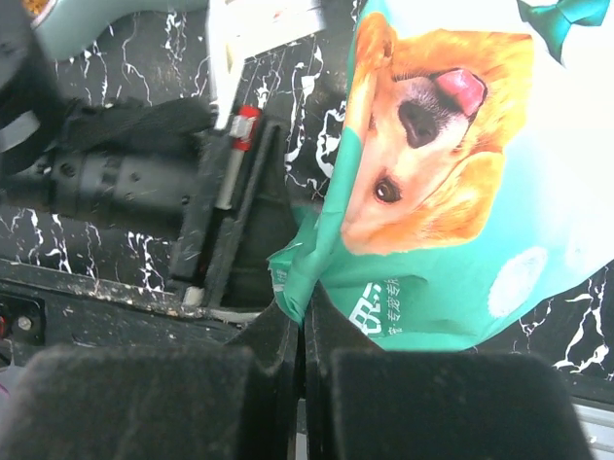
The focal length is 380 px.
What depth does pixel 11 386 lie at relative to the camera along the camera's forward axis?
552mm

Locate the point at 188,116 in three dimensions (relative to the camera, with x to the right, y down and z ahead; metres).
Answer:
(-0.053, -0.050, 0.169)

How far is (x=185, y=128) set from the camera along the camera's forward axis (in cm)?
17.1

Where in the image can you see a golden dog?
[433,142]

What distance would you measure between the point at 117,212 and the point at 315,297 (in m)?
0.109

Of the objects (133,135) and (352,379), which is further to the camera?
(133,135)

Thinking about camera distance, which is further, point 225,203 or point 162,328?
point 162,328

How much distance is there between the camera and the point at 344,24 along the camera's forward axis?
1.185 ft

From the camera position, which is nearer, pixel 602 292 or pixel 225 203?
pixel 225 203

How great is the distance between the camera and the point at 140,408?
0.030m

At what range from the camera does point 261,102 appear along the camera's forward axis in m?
0.392

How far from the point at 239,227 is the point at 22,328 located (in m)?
0.509

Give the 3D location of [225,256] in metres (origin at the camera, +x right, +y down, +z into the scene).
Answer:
(-0.039, 0.013, 0.183)

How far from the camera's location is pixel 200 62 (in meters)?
0.395

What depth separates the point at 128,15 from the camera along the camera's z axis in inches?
15.68

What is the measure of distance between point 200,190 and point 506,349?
0.378 metres

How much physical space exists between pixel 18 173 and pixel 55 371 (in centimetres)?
15.5

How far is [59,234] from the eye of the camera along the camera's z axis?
0.477 meters
